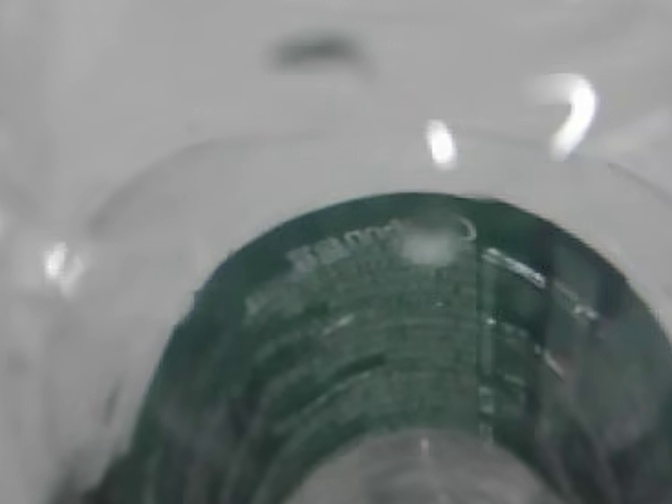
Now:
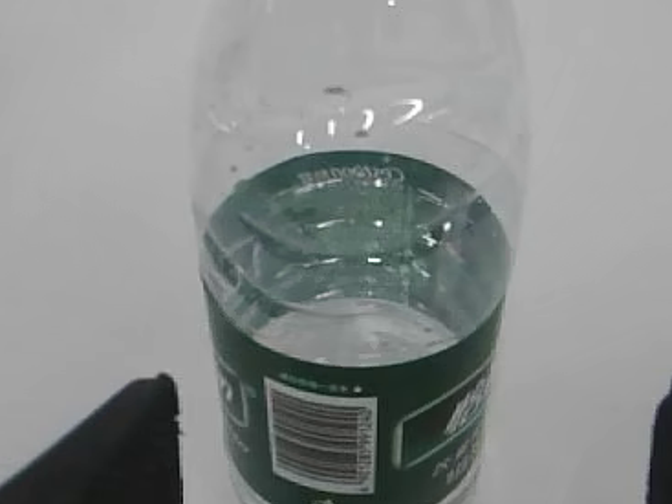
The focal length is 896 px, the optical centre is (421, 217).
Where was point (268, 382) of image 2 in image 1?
out of view
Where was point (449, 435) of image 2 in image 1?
out of view
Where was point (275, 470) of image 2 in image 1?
out of view
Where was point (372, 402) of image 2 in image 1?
out of view
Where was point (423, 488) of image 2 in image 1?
out of view
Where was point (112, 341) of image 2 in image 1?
out of view
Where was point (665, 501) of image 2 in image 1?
on the gripper
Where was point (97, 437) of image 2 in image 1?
on the gripper
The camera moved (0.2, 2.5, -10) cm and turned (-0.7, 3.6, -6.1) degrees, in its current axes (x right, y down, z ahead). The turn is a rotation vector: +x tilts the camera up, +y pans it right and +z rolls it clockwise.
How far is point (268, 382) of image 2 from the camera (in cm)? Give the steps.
In image 1: out of view, so can't triangulate
Estimated depth ≈ 16.0 cm
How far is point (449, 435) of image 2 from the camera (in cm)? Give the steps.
In image 1: out of view, so can't triangulate
Estimated depth ≈ 17.5 cm
